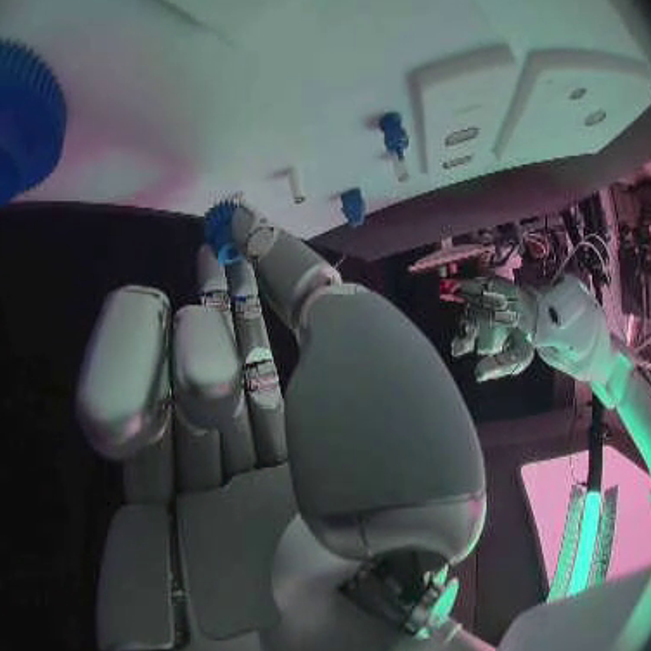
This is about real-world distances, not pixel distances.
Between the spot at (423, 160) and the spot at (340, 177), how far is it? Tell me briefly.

I get 6.7 cm.

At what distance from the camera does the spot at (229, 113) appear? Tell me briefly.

I'd estimate 7.9 cm.

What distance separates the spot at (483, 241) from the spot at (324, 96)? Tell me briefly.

Looks like 159.8 cm.

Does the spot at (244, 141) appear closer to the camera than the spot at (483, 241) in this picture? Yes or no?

Yes.

